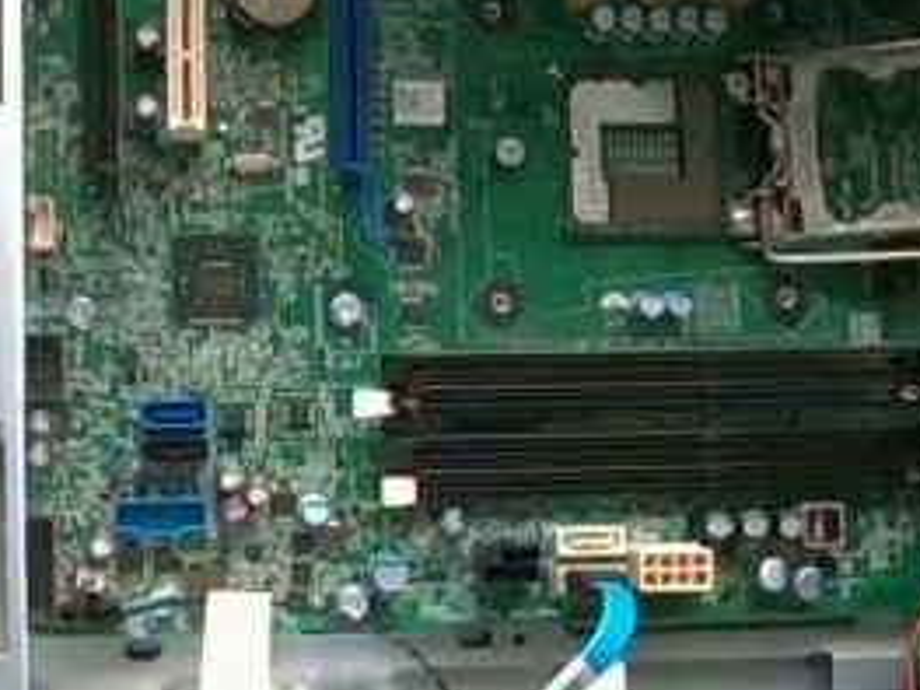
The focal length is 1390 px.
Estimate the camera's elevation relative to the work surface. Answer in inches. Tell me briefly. The camera is 14.1 in above the work surface.
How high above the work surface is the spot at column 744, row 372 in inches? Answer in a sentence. The spot at column 744, row 372 is 0.7 in above the work surface.
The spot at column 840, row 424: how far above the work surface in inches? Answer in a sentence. Measured up from the work surface, the spot at column 840, row 424 is at 0.7 in.
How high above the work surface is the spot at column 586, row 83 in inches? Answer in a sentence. Measured up from the work surface, the spot at column 586, row 83 is at 0.6 in.
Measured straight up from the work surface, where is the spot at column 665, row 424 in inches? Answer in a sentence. The spot at column 665, row 424 is 0.7 in above the work surface.
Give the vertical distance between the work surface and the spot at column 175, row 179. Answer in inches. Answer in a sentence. The spot at column 175, row 179 is 0.6 in above the work surface.
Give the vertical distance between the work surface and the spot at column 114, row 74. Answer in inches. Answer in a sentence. Relative to the work surface, the height of the spot at column 114, row 74 is 1.0 in.
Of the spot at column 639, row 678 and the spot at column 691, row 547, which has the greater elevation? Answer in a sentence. The one that's higher is the spot at column 691, row 547.
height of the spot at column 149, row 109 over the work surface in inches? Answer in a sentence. Measured up from the work surface, the spot at column 149, row 109 is at 1.1 in.
